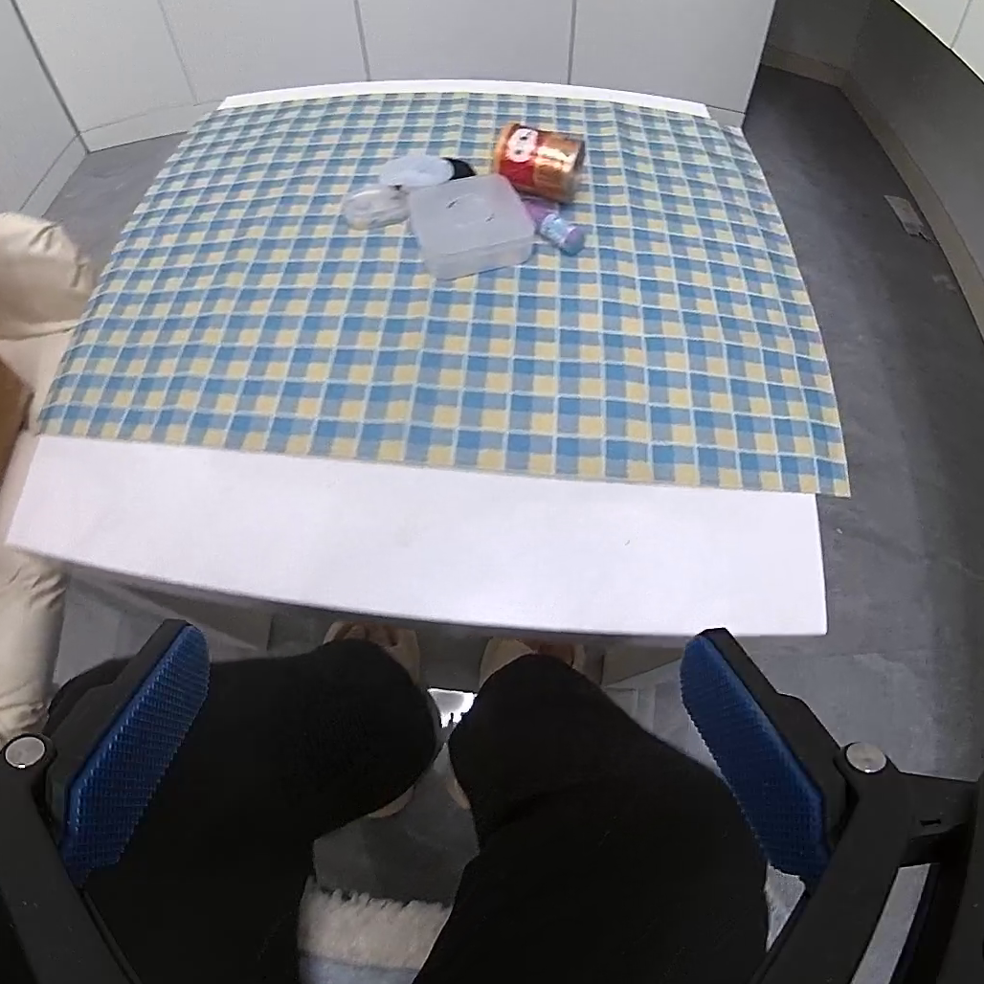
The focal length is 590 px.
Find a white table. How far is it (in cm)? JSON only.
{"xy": [420, 544], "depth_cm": 32.9}
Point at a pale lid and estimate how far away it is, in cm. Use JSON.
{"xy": [420, 170], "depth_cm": 42.5}
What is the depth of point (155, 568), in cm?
33.1
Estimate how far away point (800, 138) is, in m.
1.199
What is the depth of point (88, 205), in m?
1.233
